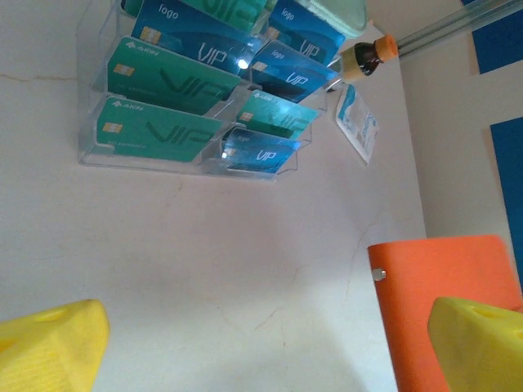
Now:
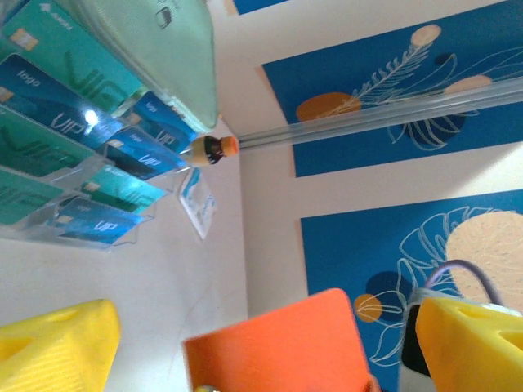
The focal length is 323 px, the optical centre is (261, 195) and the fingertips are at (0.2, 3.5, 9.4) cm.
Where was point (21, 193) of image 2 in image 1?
[190, 131]
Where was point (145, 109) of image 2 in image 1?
[281, 19]
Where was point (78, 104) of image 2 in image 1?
[217, 29]
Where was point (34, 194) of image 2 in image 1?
[201, 131]
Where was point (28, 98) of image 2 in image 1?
[172, 34]
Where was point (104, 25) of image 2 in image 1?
out of view
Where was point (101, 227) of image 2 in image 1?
[262, 156]
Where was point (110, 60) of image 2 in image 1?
out of view
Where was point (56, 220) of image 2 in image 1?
[223, 153]
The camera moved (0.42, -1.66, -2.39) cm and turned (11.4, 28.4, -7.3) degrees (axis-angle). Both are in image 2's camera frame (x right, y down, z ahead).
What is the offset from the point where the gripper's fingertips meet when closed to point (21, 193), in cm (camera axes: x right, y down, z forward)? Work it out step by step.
Same point in image 1: (190, 131)
Lens distortion: small
With the camera's turn undone = (190, 131) rotated by (-11.4, -28.4, 7.3) degrees = (-5, 166)
Shift in y = 166 - 193 = -27 px
Pixels from centre = 166 - 195 = -29 px
Depth = (focal length * move down - pixels from centre * move ahead) / shift = (323 * (-1.66) - (-29) * (-2.39)) / (-27) = (-536.18 - 69.31) / (-27) = -605.49 / (-27) = 22.4 cm
Right of the camera: about -16.9 cm
Down from the camera: about -0.1 cm
Offset = (right, down, depth) - fingertips = (-16.9, -0.1, 22.4) - (0.2, 3.5, 9.4) = (-17.1, -3.6, 13.0) cm
Between the fingers? no
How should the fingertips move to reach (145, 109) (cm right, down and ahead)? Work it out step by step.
Same point in image 1: (281, 19)
Lens distortion: small
With the camera's turn undone = (281, 19) rotated by (-11.4, -28.4, 7.3) degrees = (136, 79)
Shift in y = 79 - 109 = -30 px
Pixels from centre = 79 - 195 = -116 px
Depth = (focal length * move down - pixels from centre * move ahead) / shift = (323 * (-1.66) - (-116) * (-2.39)) / (-30) = (-536.18 - 277.24) / (-30) = -813.42 / (-30) = 27.1 cm
Right of the camera: about -9.9 cm
Down from the camera: about -7.3 cm
Offset = (right, down, depth) - fingertips = (-9.9, -7.3, 27.1) - (0.2, 3.5, 9.4) = (-10.1, -10.8, 17.7) cm
Between the fingers? no
